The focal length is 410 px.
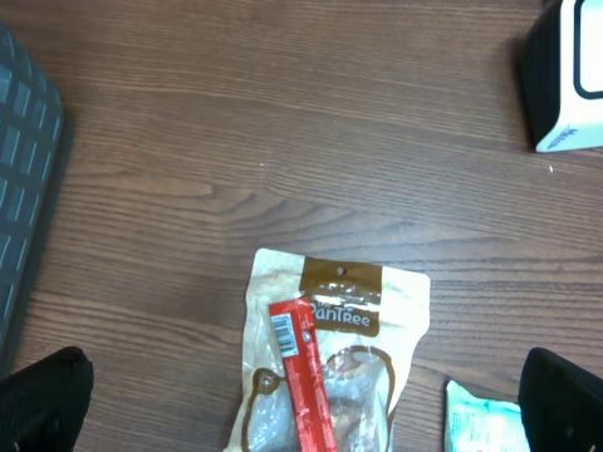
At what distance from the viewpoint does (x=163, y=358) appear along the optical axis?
0.348 metres

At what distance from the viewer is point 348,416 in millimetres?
319

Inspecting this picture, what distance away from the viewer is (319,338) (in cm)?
32.5

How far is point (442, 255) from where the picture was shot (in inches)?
14.50

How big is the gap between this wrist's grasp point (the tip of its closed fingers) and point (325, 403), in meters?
0.239

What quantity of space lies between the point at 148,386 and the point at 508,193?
36.4cm

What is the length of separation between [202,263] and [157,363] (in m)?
0.093

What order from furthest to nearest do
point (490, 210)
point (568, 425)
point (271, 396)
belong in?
point (490, 210) → point (271, 396) → point (568, 425)

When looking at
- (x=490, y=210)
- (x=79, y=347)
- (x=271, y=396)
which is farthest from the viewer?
(x=490, y=210)

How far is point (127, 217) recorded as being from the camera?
36.9 centimetres

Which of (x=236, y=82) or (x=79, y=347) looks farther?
(x=236, y=82)

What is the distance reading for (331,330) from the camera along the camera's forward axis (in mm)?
327

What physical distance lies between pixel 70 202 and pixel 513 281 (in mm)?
407

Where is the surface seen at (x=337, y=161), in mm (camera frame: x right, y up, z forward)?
(33, 60, 382)

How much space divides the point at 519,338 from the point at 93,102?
449 millimetres

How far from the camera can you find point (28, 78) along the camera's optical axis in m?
0.290

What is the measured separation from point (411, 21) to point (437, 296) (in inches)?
10.75

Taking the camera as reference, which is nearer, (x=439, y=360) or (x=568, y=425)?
(x=568, y=425)

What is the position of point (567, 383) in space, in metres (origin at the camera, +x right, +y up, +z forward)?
(0.049, -0.029, 0.075)

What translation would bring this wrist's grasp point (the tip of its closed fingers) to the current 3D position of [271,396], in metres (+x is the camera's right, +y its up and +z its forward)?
(-0.022, -0.101, 0.228)

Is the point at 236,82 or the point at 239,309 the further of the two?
the point at 236,82

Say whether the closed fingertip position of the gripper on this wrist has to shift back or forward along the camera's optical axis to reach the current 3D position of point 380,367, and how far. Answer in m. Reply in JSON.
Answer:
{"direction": "forward", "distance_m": 0.235}

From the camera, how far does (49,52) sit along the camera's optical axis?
39.7 centimetres

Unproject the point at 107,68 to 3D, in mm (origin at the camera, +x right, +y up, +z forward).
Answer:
(-189, 154, 396)

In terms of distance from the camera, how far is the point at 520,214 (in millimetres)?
376

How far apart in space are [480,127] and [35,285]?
43.3 centimetres

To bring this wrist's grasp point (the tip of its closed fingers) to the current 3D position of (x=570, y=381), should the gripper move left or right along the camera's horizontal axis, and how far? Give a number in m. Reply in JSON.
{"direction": "right", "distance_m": 0.051}
